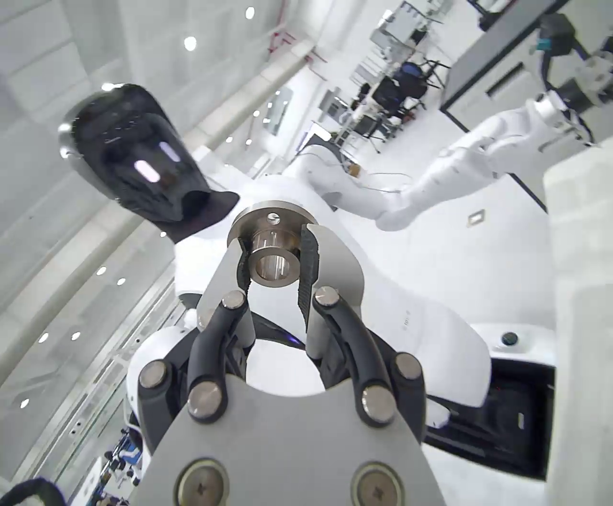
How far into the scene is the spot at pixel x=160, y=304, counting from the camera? 5.42 m
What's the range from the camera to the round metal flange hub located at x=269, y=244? 0.13 m
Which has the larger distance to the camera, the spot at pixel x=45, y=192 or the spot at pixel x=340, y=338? The spot at pixel x=45, y=192
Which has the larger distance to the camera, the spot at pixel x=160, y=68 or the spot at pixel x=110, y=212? The spot at pixel x=110, y=212
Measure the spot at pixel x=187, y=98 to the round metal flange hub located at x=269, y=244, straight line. 5.03 m
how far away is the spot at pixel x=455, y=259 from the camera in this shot 1.60 m
